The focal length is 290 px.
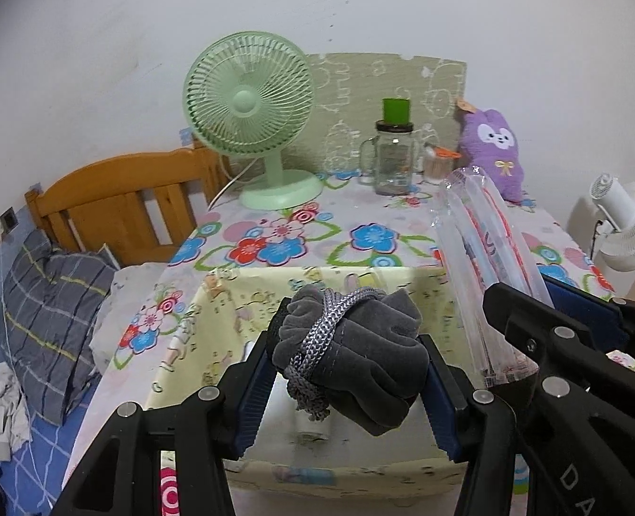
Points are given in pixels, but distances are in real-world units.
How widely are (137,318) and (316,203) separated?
1.203 feet

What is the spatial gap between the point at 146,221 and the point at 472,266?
0.882m

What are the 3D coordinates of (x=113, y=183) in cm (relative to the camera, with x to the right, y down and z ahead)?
(-60.1, -21.6, 68.1)

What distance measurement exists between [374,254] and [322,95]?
1.307ft

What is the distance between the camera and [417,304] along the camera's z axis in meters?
0.227

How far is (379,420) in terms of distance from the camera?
3.49 inches

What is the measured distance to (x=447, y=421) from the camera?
0.214 feet

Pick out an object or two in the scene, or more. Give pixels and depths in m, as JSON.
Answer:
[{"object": "open yellow fabric box", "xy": [227, 311], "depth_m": 0.242}, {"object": "grey pouch", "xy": [355, 358], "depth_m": 0.089}]

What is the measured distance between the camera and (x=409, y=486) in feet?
0.352

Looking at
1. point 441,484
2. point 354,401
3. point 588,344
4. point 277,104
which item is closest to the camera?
point 588,344

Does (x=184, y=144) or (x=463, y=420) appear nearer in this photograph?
(x=463, y=420)

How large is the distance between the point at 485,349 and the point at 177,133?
758 mm

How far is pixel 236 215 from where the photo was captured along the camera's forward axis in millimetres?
535

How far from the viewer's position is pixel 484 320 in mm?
119

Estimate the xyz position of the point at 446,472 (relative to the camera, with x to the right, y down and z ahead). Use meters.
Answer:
(0.056, 0.098, 0.097)

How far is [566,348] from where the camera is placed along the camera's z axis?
5.3 cm

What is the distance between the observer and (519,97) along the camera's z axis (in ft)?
1.636

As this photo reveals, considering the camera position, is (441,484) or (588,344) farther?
(441,484)
